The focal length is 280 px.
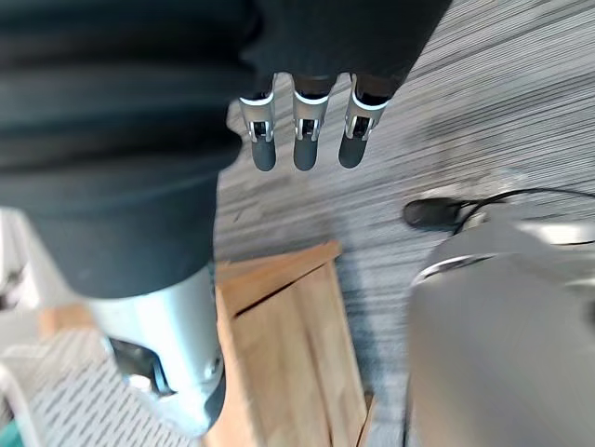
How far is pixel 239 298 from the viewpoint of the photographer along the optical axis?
0.311 m

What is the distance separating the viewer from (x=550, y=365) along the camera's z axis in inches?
5.12

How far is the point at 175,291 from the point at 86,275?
1.9 centimetres

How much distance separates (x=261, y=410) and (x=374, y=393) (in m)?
0.494

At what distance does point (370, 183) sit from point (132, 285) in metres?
0.621

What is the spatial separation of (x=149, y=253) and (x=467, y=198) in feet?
2.065

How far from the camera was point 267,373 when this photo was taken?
1.127 feet

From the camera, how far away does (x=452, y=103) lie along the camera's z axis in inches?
21.60

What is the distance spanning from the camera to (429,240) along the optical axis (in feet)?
1.952

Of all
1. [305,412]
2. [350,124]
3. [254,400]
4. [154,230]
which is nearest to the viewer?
[154,230]

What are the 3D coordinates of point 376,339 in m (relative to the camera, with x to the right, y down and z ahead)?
(0.211, 0.257, 0.688)

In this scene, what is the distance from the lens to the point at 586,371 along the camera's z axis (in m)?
0.120

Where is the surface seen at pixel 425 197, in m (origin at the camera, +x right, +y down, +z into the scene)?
(0.284, -0.077, 0.590)

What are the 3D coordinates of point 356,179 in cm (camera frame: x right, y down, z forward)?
(15.4, -12.7, 64.7)

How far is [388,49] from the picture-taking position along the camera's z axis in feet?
0.192

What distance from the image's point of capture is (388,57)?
0.060m

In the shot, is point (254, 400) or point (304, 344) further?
point (304, 344)

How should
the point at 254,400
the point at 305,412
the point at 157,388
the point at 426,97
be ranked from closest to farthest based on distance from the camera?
the point at 157,388
the point at 254,400
the point at 305,412
the point at 426,97

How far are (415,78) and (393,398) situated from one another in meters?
0.729

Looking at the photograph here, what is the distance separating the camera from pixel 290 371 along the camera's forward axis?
0.390 metres

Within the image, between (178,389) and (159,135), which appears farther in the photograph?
(178,389)

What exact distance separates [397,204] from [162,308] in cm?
61.1

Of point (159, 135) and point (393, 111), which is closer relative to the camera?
point (159, 135)
